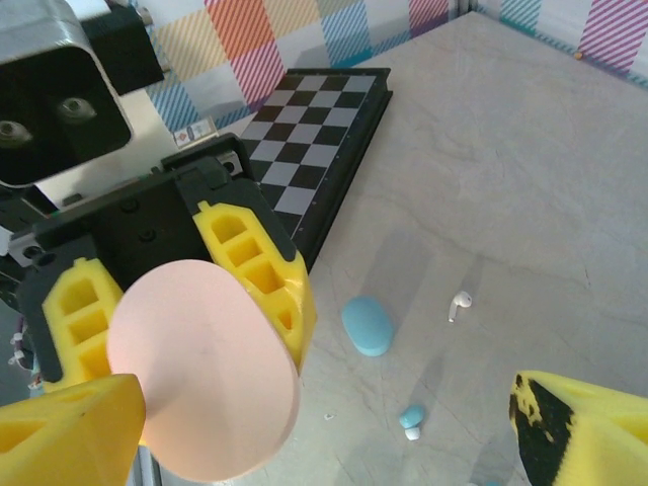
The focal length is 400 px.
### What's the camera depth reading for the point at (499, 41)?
The point at (499, 41) sits about 65 cm away.

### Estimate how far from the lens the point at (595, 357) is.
About 34 cm from the camera.

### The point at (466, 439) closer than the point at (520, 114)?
yes

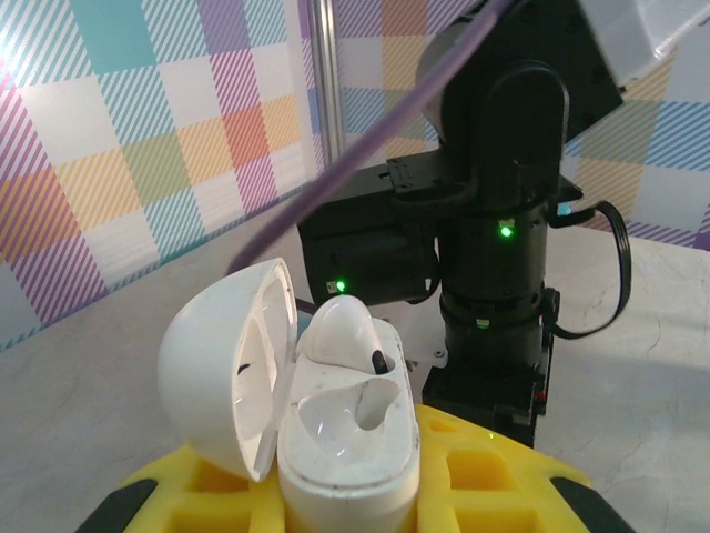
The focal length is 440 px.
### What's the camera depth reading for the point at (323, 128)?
The point at (323, 128) sits about 90 cm away.

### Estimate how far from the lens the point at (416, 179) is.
About 20 cm from the camera.

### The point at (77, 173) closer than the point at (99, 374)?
no

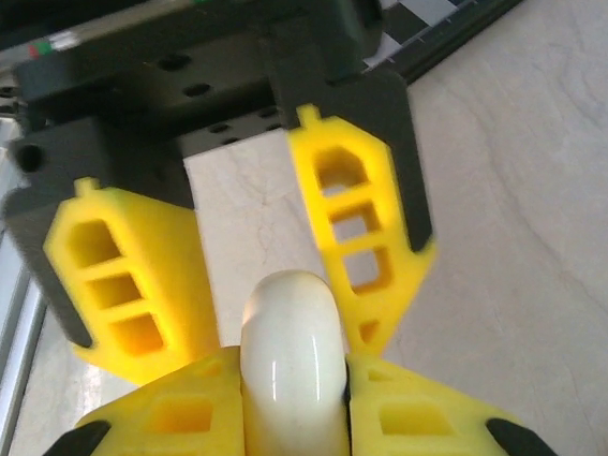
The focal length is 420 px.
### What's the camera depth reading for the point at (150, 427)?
The point at (150, 427) sits about 6 cm away.

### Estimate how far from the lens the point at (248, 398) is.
About 7 cm from the camera.

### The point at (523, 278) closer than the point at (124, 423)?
no

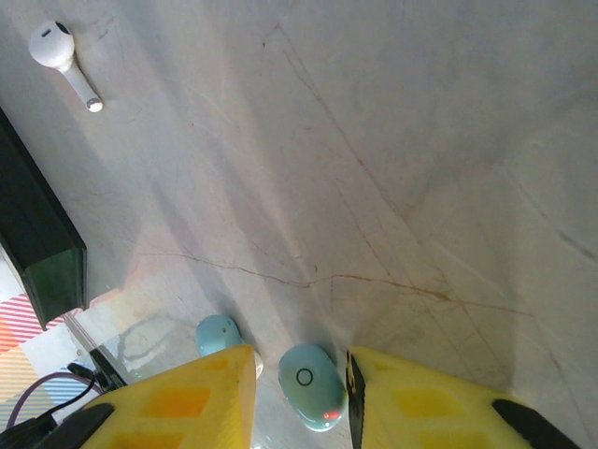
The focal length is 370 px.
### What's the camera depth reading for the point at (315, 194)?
The point at (315, 194) sits about 8 cm away.

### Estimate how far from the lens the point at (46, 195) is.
About 27 cm from the camera.

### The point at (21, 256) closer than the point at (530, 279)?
no

